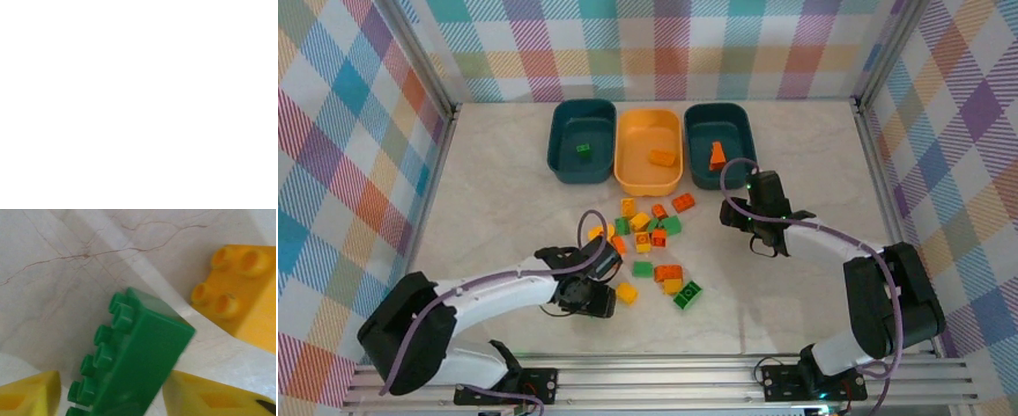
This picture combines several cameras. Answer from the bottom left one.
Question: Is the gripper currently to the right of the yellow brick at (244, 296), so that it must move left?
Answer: No.

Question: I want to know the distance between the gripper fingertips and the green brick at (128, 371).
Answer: Around 0.030 meters.

